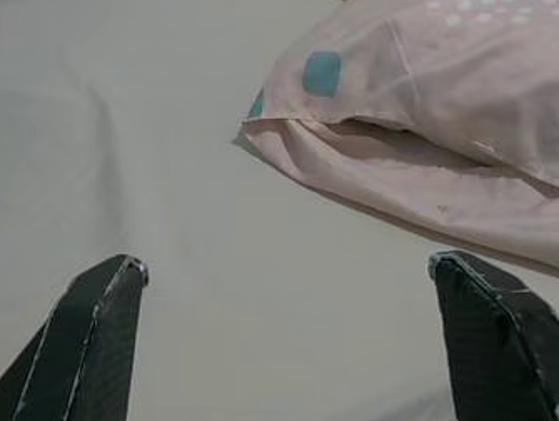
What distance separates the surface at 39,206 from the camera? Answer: 597mm
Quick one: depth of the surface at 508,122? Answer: 561mm
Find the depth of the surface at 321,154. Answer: 595mm
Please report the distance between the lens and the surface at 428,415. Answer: 470mm
